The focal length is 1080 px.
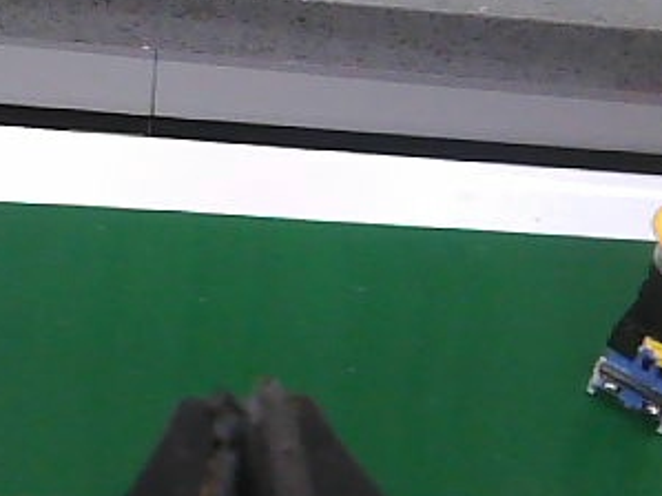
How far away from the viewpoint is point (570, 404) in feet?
1.291

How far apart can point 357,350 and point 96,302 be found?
9.7 cm

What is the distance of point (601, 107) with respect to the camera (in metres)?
0.629

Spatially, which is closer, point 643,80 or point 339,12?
point 339,12

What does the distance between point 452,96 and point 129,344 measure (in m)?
0.299

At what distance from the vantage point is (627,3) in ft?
2.005

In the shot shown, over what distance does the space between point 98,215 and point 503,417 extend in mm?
176

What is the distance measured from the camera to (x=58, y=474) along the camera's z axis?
0.332m

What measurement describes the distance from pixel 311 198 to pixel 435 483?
0.837ft

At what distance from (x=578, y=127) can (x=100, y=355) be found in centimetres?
36.1

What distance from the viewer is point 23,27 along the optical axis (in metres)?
0.556

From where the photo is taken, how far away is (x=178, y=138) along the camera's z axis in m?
0.617

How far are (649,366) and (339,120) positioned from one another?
0.936ft

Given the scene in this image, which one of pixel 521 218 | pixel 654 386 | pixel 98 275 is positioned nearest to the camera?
pixel 654 386

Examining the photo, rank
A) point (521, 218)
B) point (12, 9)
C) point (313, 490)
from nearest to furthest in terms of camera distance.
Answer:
point (313, 490) < point (12, 9) < point (521, 218)

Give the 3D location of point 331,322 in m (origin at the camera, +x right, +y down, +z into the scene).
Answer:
(0.000, 0.028, 0.407)

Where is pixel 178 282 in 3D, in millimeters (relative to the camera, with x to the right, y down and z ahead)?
(-58, 13, 410)

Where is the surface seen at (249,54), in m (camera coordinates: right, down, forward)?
(-0.044, -0.104, 0.579)

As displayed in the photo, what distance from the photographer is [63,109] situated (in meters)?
0.601

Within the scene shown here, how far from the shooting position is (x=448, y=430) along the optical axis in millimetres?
374

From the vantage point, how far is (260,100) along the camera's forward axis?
1.995 ft

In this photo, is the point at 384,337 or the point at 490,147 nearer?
the point at 384,337

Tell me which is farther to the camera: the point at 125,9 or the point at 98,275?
the point at 125,9
